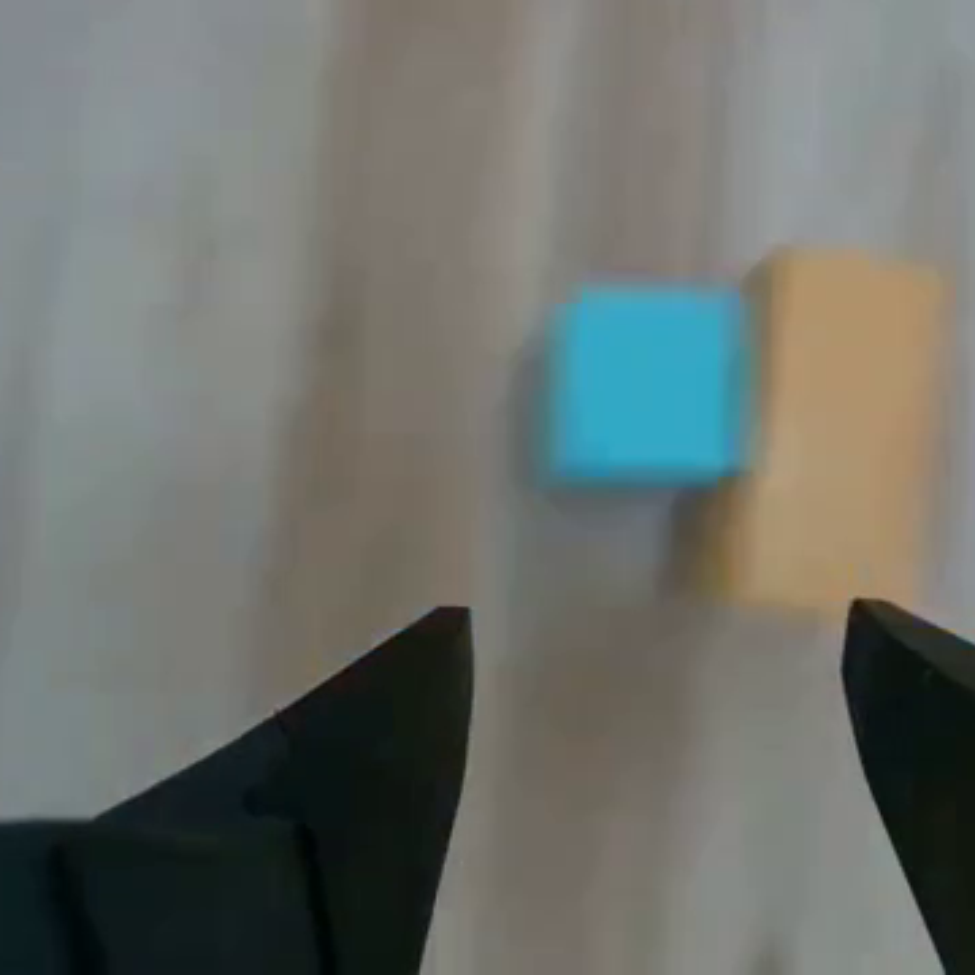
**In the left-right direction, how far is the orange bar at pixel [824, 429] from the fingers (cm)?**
Roughly 2.9 centimeters to the right.

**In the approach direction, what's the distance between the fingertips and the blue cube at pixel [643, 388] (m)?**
Roughly 0.040 meters.

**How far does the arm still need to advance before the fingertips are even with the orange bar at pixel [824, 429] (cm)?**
4.1 centimeters ahead.

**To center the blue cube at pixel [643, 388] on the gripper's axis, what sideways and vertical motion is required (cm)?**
Move 0.1 centimeters to the left and 2.3 centimeters up.

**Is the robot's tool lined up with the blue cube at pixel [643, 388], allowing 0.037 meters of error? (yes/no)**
yes

